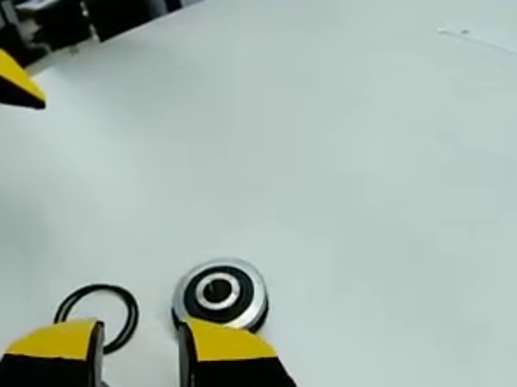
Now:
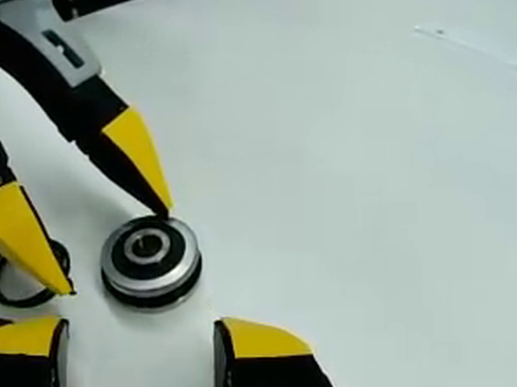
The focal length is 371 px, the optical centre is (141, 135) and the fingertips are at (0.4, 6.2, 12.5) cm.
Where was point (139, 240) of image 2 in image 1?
[209, 285]
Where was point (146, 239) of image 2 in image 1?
[215, 283]
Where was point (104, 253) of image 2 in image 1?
[175, 298]
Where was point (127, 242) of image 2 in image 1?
[197, 287]
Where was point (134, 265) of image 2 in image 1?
[206, 310]
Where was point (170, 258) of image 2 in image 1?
[241, 302]
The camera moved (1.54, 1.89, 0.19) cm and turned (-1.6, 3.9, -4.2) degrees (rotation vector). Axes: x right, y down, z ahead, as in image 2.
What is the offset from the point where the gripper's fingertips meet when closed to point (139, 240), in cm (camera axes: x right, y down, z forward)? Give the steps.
In image 1: (209, 285)
Lens distortion: too large to triangulate
Estimated depth ~ 15.4 cm
Right of the camera = (x - centre x) * depth / focal length = (139 - 141) * 15.4 / 371 = -0.1 cm
Down from the camera = (y - centre y) * depth / focal length = (240 - 135) * 15.4 / 371 = 4.4 cm
Offset = (right, down, depth) - fingertips = (-0.1, 4.4, 15.4) - (0.4, 6.2, 12.5) = (-0.5, -1.8, 2.9) cm
Is that point where the fingertips would close? no
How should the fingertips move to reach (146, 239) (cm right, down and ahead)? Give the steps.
In image 1: (215, 283)
Lens distortion: too large to triangulate
Estimated depth ~ 15.4 cm
Right of the camera = (x - centre x) * depth / focal length = (146 - 141) * 15.4 / 371 = 0.2 cm
Down from the camera = (y - centre y) * depth / focal length = (239 - 135) * 15.4 / 371 = 4.3 cm
Offset = (right, down, depth) - fingertips = (0.2, 4.3, 15.4) - (0.4, 6.2, 12.5) = (-0.2, -1.9, 2.9) cm
Is that point where the fingertips would close? no
